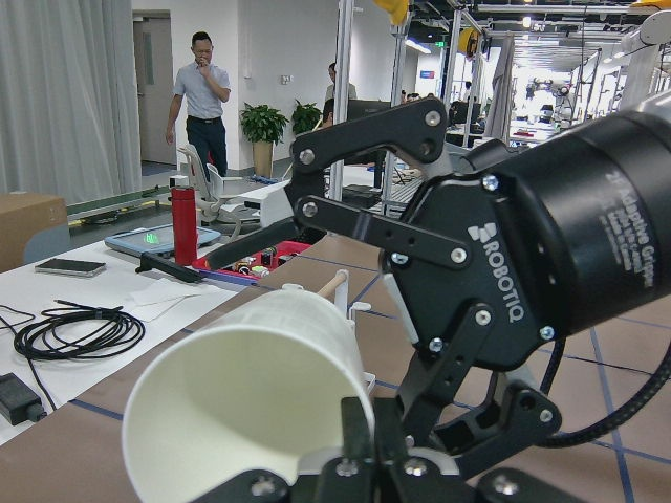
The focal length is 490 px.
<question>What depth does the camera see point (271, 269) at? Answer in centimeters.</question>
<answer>132.2</answer>
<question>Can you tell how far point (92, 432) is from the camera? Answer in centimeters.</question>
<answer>61.8</answer>
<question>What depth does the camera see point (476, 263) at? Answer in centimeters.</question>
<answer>18.6</answer>
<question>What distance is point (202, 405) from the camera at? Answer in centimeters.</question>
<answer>20.6</answer>
